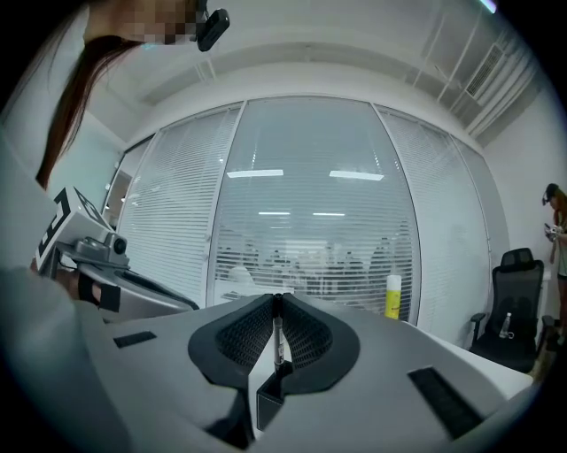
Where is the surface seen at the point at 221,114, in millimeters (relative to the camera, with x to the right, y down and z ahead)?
(-535, -961, 884)

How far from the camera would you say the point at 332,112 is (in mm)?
761

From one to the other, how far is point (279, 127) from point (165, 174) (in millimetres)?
906

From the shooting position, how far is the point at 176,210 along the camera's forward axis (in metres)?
0.685

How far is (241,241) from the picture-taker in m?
0.599

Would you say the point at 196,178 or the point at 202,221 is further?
the point at 196,178

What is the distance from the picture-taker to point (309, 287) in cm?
52.5

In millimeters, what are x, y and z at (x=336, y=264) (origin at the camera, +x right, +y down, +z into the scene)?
(224, 164, 535)

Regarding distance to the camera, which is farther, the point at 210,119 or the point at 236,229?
the point at 210,119

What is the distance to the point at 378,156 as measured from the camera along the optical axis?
2.100 feet

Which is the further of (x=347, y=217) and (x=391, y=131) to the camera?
(x=391, y=131)

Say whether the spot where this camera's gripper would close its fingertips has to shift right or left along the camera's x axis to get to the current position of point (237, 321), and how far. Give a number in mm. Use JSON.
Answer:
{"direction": "left", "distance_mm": 19}

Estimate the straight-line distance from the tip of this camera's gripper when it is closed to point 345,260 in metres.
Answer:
0.515

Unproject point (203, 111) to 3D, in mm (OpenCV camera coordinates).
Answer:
(-746, -1069, 902)

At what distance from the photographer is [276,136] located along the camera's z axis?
73.5 centimetres

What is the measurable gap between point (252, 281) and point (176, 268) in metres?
0.448

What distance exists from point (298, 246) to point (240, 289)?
1.052ft

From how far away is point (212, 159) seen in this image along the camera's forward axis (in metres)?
0.746

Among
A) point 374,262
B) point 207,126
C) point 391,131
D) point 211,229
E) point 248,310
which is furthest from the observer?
point 207,126

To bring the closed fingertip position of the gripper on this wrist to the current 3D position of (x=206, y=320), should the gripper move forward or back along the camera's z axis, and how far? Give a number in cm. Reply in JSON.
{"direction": "back", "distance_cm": 5.0}

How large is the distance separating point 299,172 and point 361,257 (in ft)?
1.644

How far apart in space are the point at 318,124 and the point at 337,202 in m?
0.574

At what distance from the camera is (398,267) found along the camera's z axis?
1.624ft

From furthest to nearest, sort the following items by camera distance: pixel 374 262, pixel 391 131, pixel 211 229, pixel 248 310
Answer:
pixel 391 131 → pixel 211 229 → pixel 374 262 → pixel 248 310

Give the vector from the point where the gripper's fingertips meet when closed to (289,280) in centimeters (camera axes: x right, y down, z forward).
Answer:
(3.1, 17.3, 43.3)

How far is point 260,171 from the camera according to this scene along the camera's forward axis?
68.0cm

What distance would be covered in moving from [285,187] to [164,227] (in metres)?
0.775
